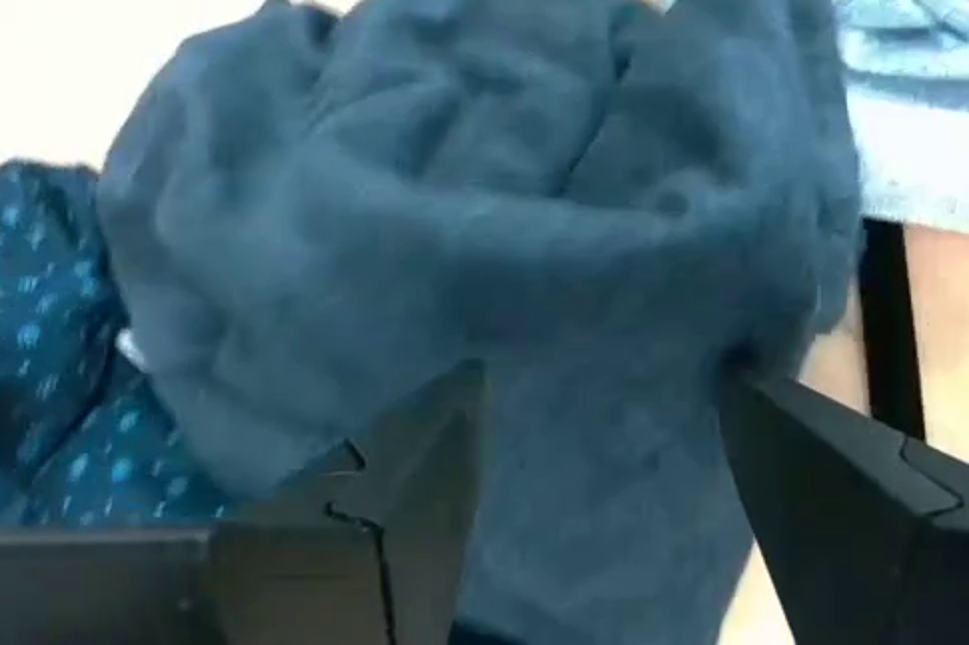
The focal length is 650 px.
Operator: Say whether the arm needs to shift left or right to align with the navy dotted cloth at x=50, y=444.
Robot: The navy dotted cloth at x=50, y=444? left.
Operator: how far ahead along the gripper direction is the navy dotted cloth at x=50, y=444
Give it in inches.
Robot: About 2.0 in.
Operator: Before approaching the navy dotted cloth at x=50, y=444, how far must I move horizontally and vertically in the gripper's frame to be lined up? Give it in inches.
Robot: It's 5.8 in to the left and 1.8 in down in the gripper's frame.
